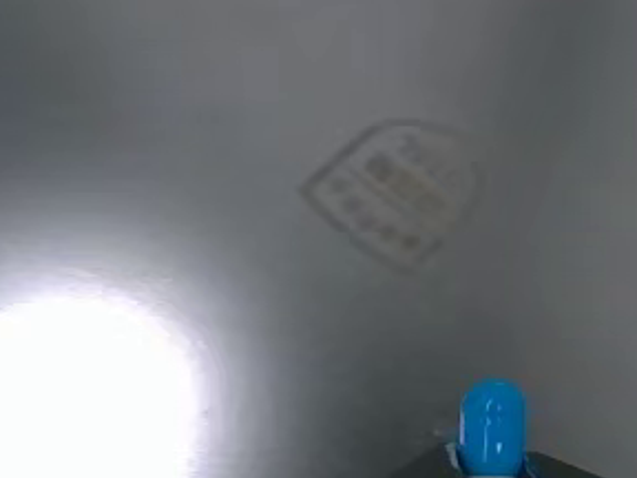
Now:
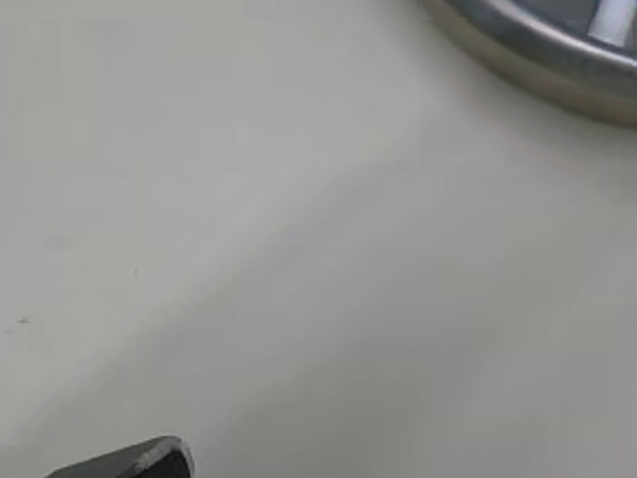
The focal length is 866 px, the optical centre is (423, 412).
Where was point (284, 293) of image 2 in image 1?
out of view
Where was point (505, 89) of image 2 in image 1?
out of view
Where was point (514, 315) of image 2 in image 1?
out of view
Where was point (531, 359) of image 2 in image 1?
out of view
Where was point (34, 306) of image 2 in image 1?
out of view
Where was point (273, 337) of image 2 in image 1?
out of view
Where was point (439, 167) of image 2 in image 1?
out of view
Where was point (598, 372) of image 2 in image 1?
out of view
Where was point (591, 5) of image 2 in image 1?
out of view
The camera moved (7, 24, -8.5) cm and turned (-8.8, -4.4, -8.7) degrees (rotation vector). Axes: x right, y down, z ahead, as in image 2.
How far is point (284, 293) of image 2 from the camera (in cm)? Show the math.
In image 1: out of view, so can't triangulate
Depth by eye ≈ 15.6 cm
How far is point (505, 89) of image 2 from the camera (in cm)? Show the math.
In image 1: out of view, so can't triangulate
Depth by eye ≈ 16.6 cm
